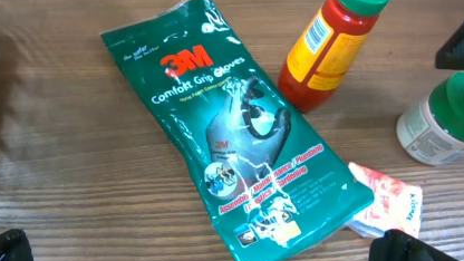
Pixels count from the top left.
which way does the small jar need to move to get to the packet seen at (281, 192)? left or right?
A. right B. left
Answer: B.
Toward the small jar in the image: is the packet moved up or down?
A. down B. up
Answer: B.
